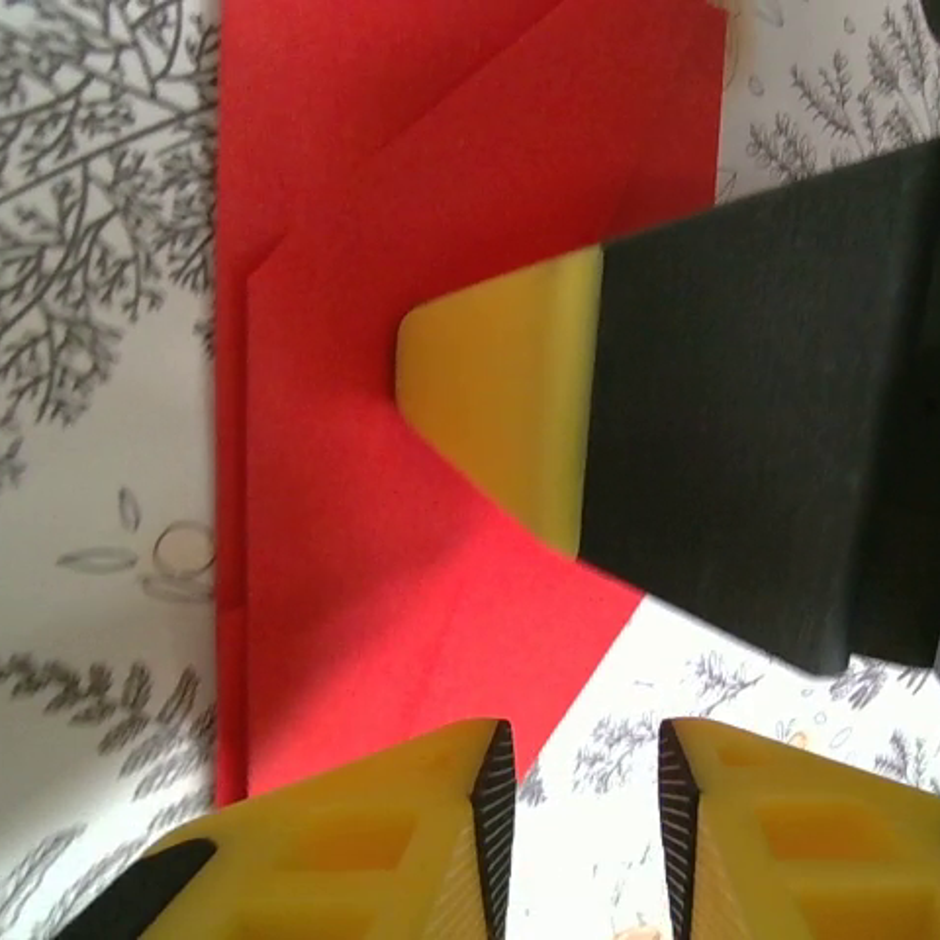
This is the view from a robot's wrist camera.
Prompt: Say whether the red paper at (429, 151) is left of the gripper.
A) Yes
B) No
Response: A

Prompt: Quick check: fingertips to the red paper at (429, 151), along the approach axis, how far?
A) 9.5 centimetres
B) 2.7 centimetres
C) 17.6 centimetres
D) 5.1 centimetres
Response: D

